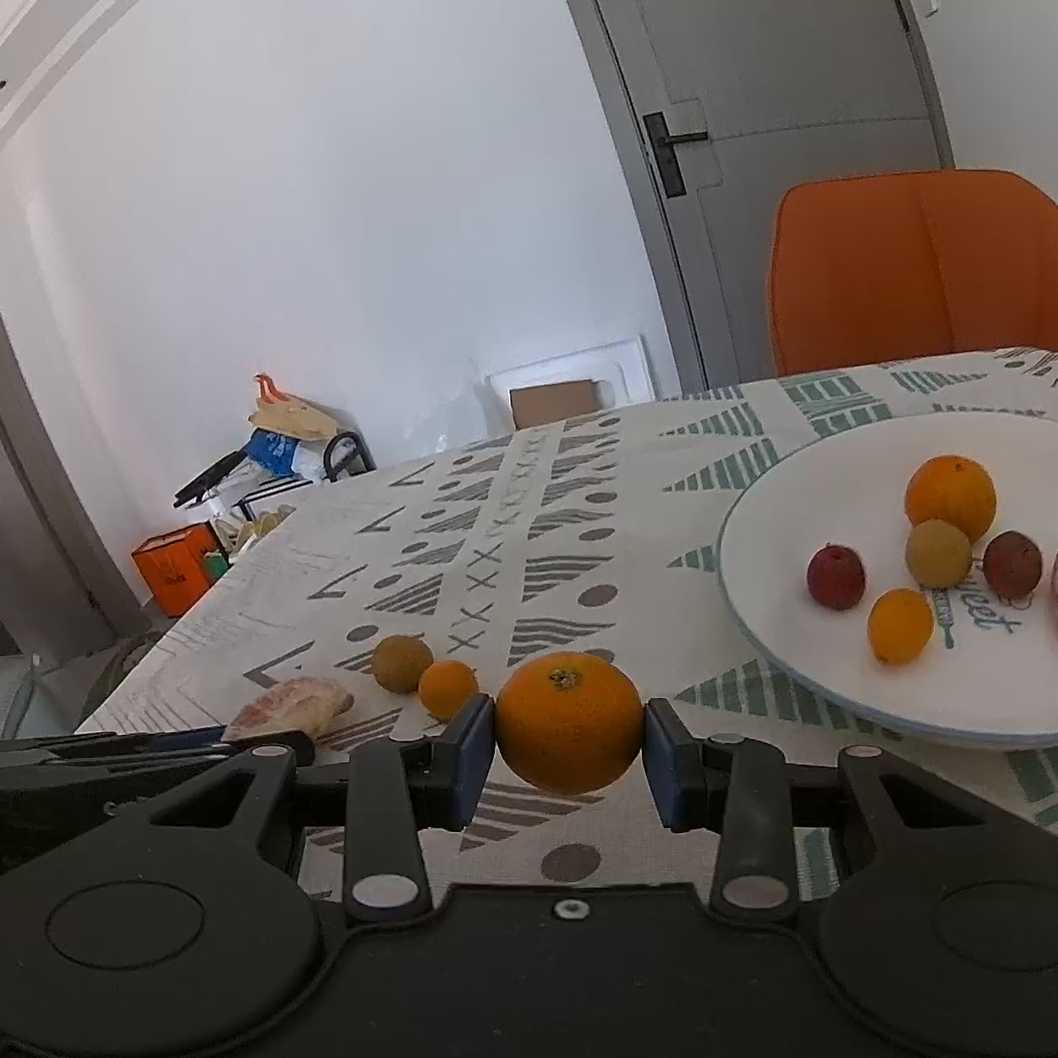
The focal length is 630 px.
Operator: How much distance lies between the orange seen at column 570, row 715 and the dark red fruit seen at column 833, row 570, point to point?
A. 5.7 in B. 25.3 in C. 15.4 in D. 9.4 in
Robot: A
Operator: Which one is more in the foreground, the white plate or the orange seen at column 570, row 715?
A. the white plate B. the orange
Robot: B
Operator: gripper aperture needed for the orange seen at column 570, row 715?
A. 2.1 in B. 0.7 in C. 1.2 in
Robot: C
Operator: Could you estimate how far the dark red fruit seen at column 833, row 570 is from the camera?
A. 16.0 in B. 8.9 in
Robot: B
